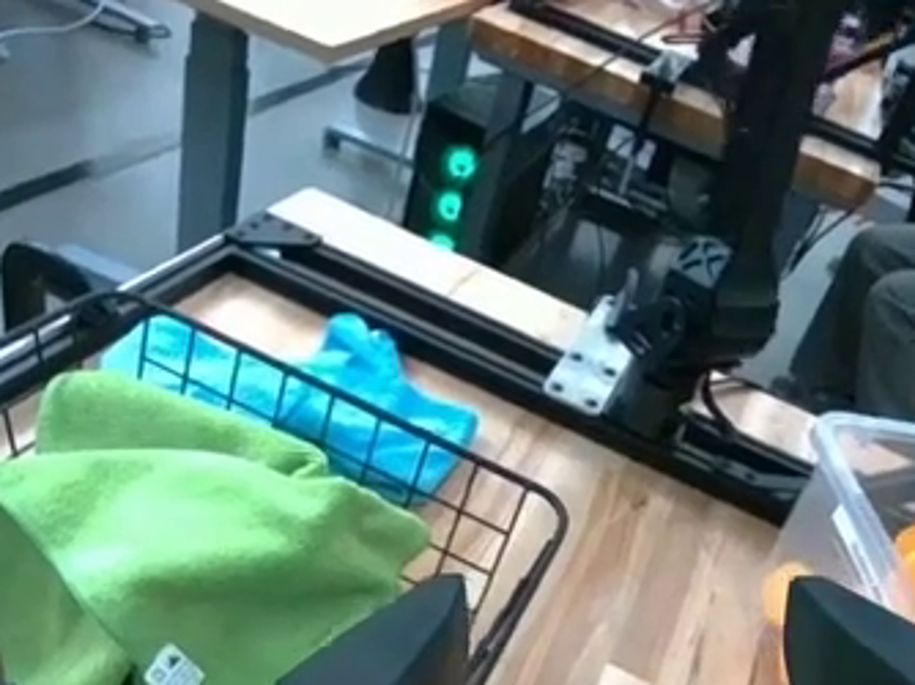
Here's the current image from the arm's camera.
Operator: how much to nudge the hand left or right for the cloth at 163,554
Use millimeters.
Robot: Close to 173 mm left.
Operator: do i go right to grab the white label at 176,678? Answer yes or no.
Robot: No
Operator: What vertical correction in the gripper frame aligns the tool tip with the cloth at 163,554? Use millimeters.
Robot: The gripper should go 102 mm down.
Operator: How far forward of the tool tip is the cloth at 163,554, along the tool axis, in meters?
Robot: Still 0.233 m.
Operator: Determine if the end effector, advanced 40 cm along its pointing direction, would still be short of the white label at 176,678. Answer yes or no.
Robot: No
